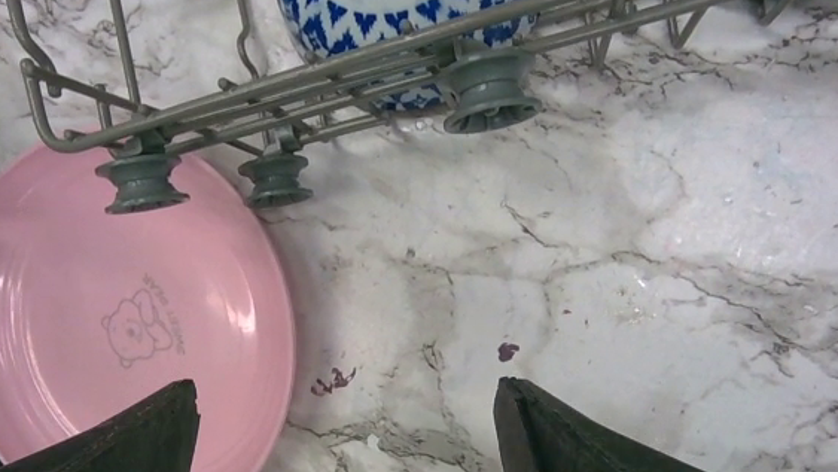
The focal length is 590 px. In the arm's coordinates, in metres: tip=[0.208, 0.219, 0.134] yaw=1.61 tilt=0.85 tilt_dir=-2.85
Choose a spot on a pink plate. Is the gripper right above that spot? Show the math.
Pink plate: at (88, 307)
Going straight down, the gripper lands at: (436, 345)
Gap right in the picture ≈ -0.190 m
Gap up in the picture ≈ 0.019 m
Picture right, in the arm's axes = (cos(yaw), sin(yaw)) = (cos(1.61), sin(1.61)) = (-0.039, 0.999)
Picture up, in the arm's axes = (-sin(yaw), cos(yaw)) = (-0.999, -0.039)
Move = gap right × picture right + gap up × picture up = -0.190 × (-0.039, 0.999) + 0.019 × (-0.999, -0.039) = (-0.012, -0.191) m
Goal = tip + move = (0.208, 0.219) + (-0.012, -0.191) = (0.196, 0.028) m
Distance to move = √((-0.012)² + (-0.191)²) = 0.191 m
Lined up (within 0.02 m)? 0.191 ≥ 0.02, so no
